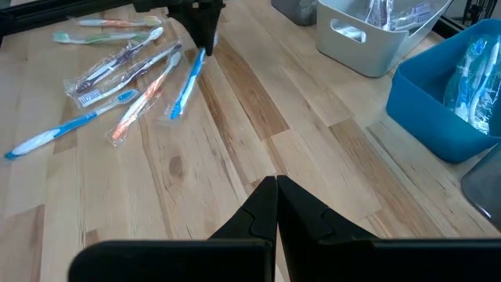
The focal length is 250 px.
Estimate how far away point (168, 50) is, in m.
0.435
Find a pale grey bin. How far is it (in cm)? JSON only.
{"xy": [371, 57], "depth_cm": 34.9}
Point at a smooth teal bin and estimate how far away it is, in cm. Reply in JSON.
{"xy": [455, 141], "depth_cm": 26.7}
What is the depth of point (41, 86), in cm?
40.6
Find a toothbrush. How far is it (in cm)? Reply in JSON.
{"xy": [106, 69], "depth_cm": 41.2}
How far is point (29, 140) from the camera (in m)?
0.337
